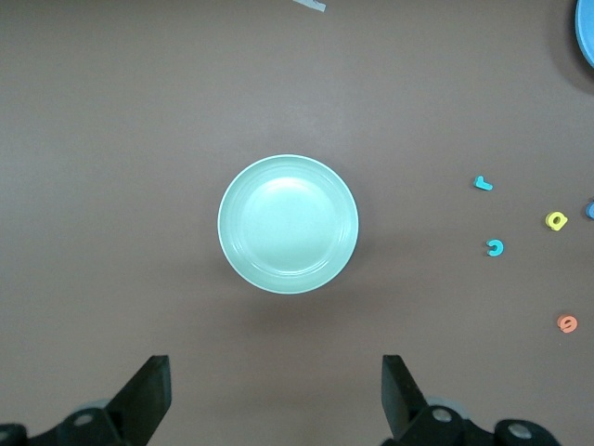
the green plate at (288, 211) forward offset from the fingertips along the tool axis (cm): 36.2
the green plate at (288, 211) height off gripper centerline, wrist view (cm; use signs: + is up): 5.3
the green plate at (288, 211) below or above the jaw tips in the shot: above
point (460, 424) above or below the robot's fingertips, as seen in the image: below
